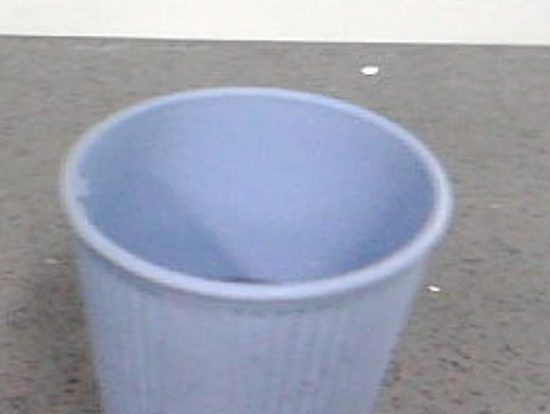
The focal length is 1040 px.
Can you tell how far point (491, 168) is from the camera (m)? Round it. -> 0.44 meters.
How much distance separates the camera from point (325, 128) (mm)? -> 256 millimeters.
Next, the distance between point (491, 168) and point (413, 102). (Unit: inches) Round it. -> 2 inches.
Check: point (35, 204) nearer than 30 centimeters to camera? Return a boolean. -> False
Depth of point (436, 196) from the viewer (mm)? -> 222 millimeters.
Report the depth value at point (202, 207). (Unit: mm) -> 266 millimeters.
